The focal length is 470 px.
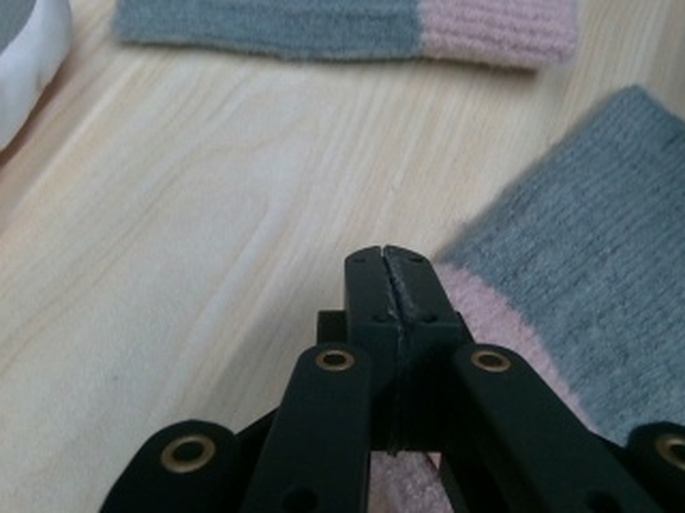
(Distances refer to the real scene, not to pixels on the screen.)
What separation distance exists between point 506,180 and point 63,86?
0.465ft

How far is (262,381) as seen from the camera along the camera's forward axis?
11.9cm

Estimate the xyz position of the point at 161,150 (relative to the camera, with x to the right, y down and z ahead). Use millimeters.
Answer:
(-54, -32, 139)

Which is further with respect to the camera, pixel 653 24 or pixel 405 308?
pixel 653 24

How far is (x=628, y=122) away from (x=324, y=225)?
0.355ft

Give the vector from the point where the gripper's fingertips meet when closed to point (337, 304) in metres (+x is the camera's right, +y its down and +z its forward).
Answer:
(-0.011, 0.006, 0.014)

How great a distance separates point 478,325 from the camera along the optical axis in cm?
12.1

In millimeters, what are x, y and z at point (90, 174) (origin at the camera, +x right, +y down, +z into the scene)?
(-73, -24, 134)

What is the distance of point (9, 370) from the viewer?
11.4 centimetres

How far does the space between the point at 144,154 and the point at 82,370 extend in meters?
0.063

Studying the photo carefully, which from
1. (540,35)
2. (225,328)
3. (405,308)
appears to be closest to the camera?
(405,308)

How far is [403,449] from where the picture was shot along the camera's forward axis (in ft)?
0.261

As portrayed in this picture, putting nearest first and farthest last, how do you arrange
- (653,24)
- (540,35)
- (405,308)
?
(405,308) → (540,35) → (653,24)

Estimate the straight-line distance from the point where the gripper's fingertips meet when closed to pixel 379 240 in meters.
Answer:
0.025

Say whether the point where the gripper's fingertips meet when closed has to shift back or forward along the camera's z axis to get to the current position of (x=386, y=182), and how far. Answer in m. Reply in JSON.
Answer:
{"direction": "forward", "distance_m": 0.029}

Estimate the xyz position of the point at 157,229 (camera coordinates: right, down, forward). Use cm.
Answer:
(-5.2, -0.7, 13.0)

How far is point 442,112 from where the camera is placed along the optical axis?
154 millimetres

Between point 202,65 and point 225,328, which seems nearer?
point 225,328

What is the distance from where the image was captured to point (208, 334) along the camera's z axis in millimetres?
121

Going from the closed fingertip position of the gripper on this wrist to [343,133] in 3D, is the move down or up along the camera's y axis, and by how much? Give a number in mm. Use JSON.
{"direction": "up", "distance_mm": 47}

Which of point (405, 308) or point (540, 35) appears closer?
point (405, 308)

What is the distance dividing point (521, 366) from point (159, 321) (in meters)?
0.091

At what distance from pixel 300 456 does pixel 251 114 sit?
11.8cm

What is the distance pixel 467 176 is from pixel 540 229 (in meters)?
0.027

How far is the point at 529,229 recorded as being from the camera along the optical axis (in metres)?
0.135

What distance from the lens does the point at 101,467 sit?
10.8cm

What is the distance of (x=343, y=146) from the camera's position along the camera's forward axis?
0.477ft
